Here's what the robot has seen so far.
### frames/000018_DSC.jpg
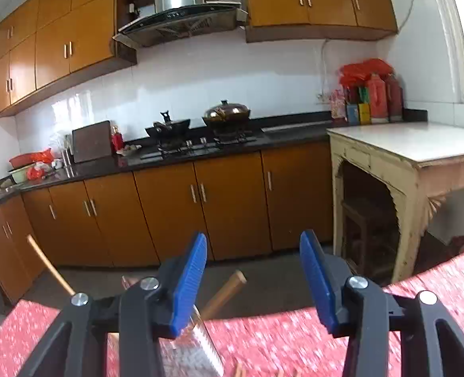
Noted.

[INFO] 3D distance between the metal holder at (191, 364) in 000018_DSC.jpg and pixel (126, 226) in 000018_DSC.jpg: 130.5 centimeters.
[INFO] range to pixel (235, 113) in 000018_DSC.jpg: 137.6 centimeters.
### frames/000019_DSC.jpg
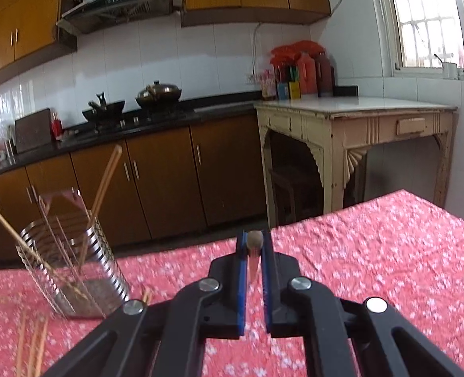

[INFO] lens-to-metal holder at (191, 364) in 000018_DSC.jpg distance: 24.0 centimeters.
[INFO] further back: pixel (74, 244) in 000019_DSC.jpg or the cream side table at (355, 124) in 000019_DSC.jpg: The cream side table at (355, 124) in 000019_DSC.jpg.
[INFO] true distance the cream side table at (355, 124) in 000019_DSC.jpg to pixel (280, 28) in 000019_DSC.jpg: 151.3 centimeters.
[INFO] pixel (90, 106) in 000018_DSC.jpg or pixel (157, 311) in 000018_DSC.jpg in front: Pixel (157, 311) in 000018_DSC.jpg.
